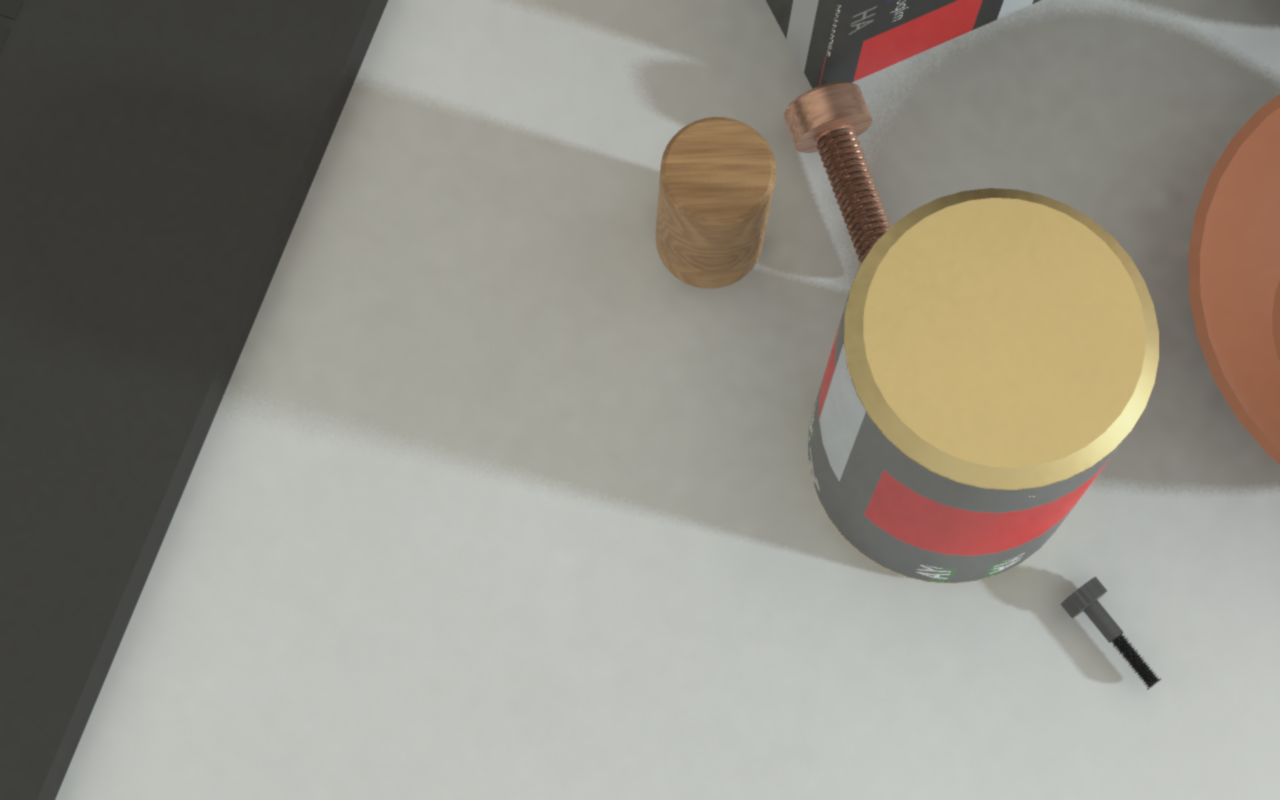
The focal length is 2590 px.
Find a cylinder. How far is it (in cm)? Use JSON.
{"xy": [714, 201], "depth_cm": 67.0}
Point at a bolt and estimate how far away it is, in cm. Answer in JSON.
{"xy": [838, 147], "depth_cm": 71.5}
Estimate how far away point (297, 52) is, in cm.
72.4
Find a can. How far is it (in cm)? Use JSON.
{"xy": [979, 383], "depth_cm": 59.8}
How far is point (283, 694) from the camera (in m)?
0.69
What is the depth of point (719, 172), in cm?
67.2
